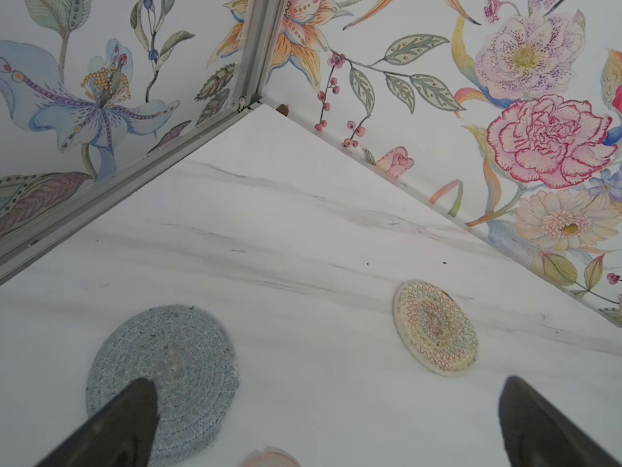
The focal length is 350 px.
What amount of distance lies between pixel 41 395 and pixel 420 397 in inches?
11.97

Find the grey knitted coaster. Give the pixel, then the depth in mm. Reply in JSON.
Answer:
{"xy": [167, 371], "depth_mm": 290}

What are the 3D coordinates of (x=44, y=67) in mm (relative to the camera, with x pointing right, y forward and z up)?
(-223, 297, 131)

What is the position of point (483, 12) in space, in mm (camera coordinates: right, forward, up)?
(224, 425, 268)

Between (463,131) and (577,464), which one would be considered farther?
(463,131)

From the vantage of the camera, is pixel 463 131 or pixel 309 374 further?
pixel 463 131

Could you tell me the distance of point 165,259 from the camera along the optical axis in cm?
34.7

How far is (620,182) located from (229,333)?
548 mm

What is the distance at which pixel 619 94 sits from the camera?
1.370 feet

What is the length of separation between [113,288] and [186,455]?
0.139 m

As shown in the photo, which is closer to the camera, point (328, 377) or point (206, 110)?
point (328, 377)

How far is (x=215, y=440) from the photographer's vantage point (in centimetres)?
27.6

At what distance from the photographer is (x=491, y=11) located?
42.1 centimetres

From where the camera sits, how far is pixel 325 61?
0.541 meters

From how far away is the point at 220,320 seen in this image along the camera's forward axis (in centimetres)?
33.1

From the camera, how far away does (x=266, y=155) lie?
49.0cm

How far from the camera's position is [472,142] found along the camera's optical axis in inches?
20.49

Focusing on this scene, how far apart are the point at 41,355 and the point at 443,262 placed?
0.433 metres
